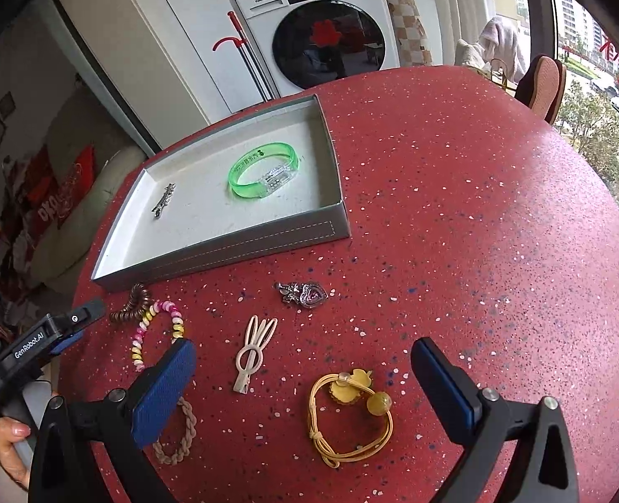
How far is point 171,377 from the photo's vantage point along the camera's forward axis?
0.254 ft

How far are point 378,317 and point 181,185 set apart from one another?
303 mm

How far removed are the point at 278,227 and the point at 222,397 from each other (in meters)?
0.125

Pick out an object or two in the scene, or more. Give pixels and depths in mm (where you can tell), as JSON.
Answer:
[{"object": "round red table", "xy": [476, 233], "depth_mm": 160}, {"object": "green bangle", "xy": [264, 171]}, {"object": "window", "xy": [600, 67]}, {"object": "yellow hair tie", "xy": [351, 416]}, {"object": "braided band", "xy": [181, 437]}, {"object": "beige rabbit clip", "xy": [254, 354], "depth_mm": 156}]

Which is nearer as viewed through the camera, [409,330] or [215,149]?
[409,330]

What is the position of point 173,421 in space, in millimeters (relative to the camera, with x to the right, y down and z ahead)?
(-104, 129, 143)

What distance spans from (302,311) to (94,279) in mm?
253

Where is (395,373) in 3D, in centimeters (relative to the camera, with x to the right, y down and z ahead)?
(5.0, 6.9, 12.9)

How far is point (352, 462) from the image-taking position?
4.14 inches

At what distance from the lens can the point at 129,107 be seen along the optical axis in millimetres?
723

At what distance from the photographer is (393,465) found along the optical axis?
0.098 meters

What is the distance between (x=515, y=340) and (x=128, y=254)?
15.84 inches

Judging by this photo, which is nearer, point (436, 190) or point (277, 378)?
point (277, 378)

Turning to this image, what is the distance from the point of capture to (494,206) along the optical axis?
0.166m

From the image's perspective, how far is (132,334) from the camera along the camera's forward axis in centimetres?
20.2

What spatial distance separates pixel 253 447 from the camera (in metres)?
0.123

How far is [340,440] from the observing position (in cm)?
11.5

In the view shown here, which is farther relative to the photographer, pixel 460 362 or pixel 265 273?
pixel 265 273
